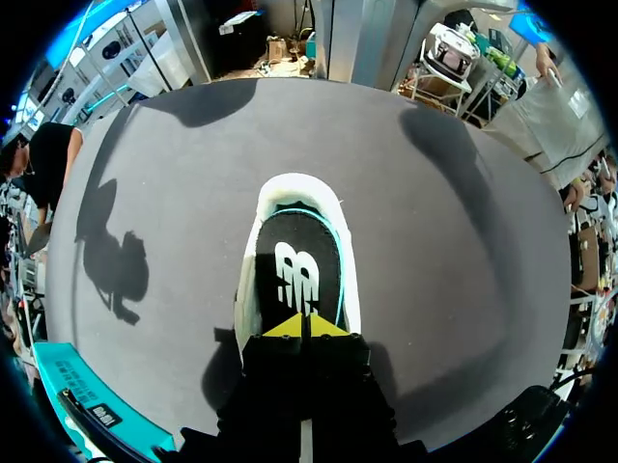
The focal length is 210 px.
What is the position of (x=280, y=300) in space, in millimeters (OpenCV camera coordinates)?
(-17, 42, 128)

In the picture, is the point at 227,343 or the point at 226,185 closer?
the point at 227,343

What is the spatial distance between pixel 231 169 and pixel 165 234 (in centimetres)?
12.4

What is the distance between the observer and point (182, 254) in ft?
0.71

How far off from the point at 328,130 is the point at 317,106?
0.186 ft

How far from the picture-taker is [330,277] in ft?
0.40

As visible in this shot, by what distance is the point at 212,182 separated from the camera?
238mm

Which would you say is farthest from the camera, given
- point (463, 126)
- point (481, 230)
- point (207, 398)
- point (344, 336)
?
point (463, 126)

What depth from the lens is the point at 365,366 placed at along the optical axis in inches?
2.66

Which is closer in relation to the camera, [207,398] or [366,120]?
[207,398]

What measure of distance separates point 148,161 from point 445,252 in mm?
472

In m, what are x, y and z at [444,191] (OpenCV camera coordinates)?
(0.193, -0.063, 0.234)

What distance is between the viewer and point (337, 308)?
12.4 centimetres

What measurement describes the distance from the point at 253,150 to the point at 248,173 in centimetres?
3.6

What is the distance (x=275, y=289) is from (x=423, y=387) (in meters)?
0.23

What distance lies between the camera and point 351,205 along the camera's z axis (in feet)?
0.75

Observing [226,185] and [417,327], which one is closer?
[417,327]

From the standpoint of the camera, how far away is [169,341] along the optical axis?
188 millimetres

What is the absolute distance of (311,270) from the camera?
12.5 cm

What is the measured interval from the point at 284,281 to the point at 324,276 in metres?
0.03

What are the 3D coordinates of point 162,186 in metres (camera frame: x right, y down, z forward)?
(-0.213, -0.073, 0.240)

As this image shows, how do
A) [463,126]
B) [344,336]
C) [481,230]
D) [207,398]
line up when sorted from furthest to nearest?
[463,126] > [481,230] > [207,398] > [344,336]

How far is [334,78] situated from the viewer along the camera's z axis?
21.91 inches
